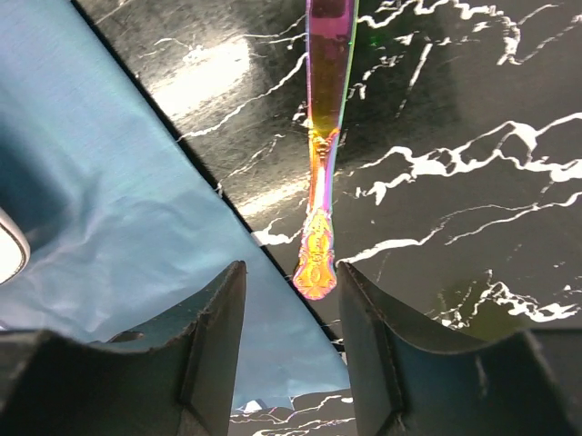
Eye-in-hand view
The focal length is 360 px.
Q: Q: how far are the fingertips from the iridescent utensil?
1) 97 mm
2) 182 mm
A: 1)
